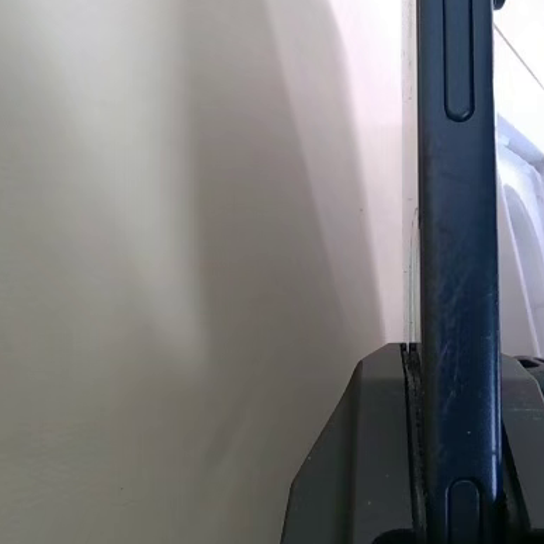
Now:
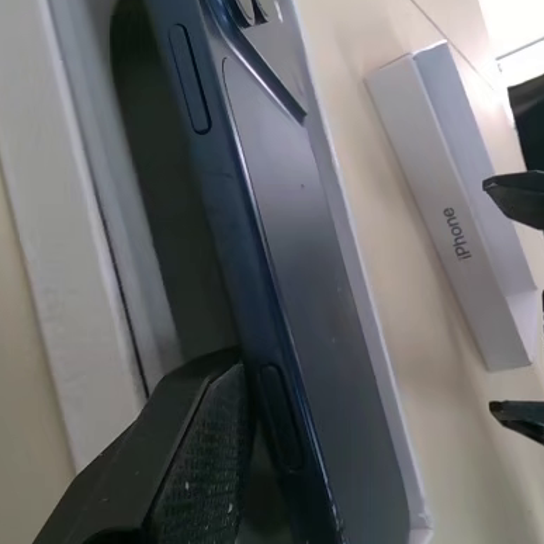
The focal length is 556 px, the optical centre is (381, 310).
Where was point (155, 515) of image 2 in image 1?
on the gripper
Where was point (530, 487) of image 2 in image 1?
out of view
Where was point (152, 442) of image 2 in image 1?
on the gripper
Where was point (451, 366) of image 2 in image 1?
out of view
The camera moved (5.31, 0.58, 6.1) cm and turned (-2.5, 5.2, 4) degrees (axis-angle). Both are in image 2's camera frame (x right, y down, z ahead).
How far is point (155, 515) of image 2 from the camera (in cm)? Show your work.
Same point in image 1: it moves with the camera, so can't triangulate
Depth ~ 5.8 cm
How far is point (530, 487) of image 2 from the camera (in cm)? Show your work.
Same point in image 1: out of view, so can't triangulate
Depth ~ 36.6 cm
